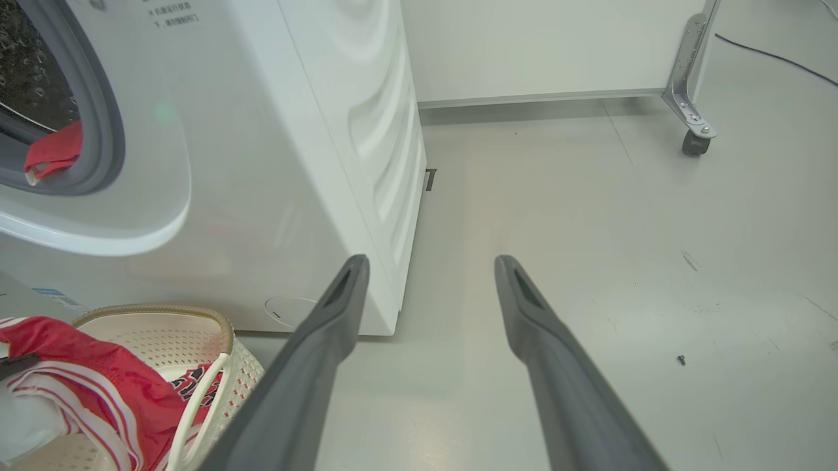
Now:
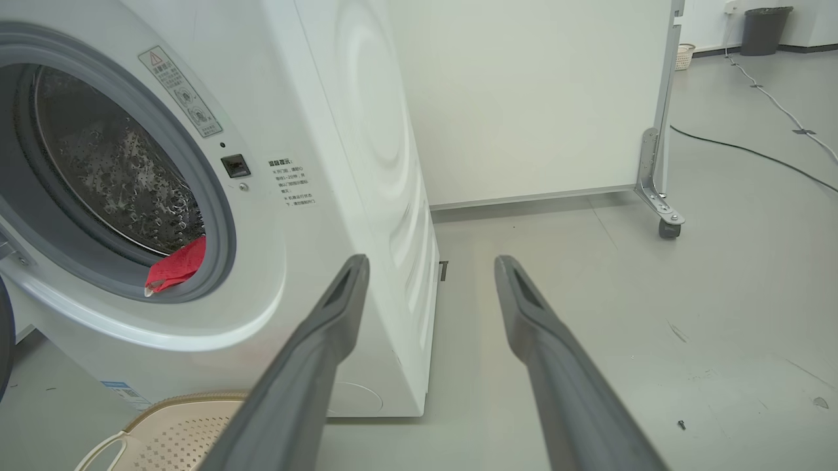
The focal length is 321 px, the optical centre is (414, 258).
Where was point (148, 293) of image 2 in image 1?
[32, 181]
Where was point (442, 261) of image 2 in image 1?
[430, 169]
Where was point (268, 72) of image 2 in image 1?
out of view
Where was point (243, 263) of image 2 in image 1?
[135, 136]
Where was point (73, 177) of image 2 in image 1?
out of view
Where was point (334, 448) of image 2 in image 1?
hidden
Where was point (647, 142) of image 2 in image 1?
[690, 34]
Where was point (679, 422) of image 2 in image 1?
[679, 358]
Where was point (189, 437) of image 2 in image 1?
[132, 353]
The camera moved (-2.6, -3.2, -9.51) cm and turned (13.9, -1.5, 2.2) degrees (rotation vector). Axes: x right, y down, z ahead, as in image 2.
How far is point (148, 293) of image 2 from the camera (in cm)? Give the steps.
Same point in image 1: (32, 181)
Lens distortion: too large to triangulate
Depth: about 41.2 cm
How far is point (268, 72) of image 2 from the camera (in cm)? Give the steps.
Same point in image 1: out of view, so can't triangulate
Depth: about 23.9 cm
